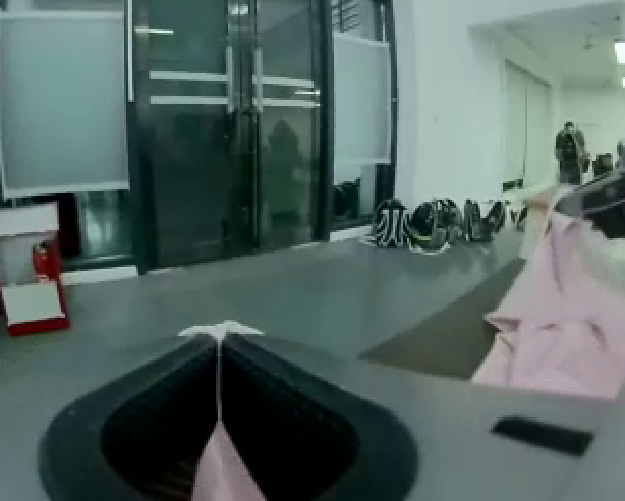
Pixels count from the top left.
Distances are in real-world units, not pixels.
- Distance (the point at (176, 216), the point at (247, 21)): 5.2ft
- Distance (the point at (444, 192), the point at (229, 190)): 8.0ft
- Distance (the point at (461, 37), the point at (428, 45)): 2.4ft
